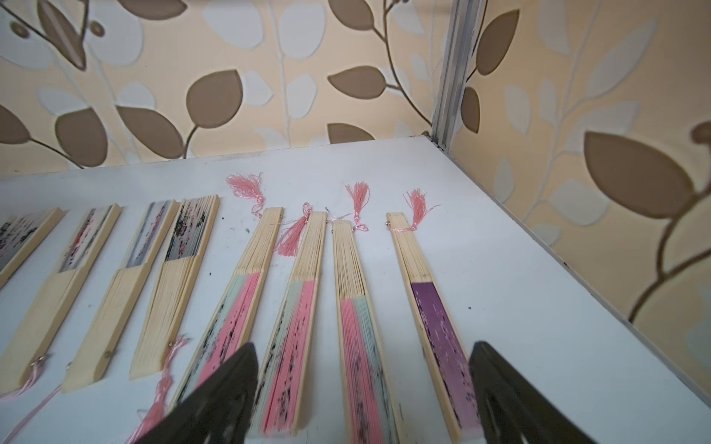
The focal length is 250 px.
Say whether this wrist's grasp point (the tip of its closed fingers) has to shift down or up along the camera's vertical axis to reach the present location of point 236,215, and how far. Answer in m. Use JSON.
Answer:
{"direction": "up", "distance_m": 0.055}

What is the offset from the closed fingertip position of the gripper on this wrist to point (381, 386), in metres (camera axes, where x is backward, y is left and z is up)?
(-0.080, -0.016, -0.060)

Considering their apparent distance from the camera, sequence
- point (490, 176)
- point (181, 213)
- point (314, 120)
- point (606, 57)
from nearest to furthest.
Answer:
point (606, 57) < point (181, 213) < point (490, 176) < point (314, 120)

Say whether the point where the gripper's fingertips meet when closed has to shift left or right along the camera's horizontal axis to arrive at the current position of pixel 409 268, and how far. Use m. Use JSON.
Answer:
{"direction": "right", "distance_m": 0.051}

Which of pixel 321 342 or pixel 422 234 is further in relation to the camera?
pixel 422 234

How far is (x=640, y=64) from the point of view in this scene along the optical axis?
8.03 inches

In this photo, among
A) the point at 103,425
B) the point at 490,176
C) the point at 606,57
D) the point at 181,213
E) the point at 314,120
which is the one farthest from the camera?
the point at 314,120

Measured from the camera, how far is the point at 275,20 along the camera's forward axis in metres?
0.41

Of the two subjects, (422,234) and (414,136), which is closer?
(422,234)

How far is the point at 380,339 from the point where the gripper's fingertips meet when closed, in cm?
11.8

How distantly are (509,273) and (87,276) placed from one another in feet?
1.42

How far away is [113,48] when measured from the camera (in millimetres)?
366

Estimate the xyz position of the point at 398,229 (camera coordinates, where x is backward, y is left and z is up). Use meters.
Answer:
(-0.302, -0.048, -0.012)

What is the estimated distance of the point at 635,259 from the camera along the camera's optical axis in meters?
0.23

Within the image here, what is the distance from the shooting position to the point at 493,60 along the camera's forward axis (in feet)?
1.17

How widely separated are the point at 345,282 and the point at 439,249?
0.381ft

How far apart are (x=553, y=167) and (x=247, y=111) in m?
0.48

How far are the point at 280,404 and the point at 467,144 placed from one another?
0.43 metres

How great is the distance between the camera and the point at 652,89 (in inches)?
7.86

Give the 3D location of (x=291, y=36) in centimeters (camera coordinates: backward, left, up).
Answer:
(-42.6, 11.5, 29.1)

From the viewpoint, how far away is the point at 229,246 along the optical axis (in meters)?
0.28

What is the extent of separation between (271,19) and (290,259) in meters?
0.38

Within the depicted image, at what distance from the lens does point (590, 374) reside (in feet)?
0.62

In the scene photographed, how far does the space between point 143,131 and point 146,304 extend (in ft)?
1.11

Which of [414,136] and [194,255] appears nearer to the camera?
[194,255]

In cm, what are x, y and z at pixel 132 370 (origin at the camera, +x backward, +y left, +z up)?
(-18.3, 16.6, -10.4)

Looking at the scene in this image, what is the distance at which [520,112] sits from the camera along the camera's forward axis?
0.33 meters
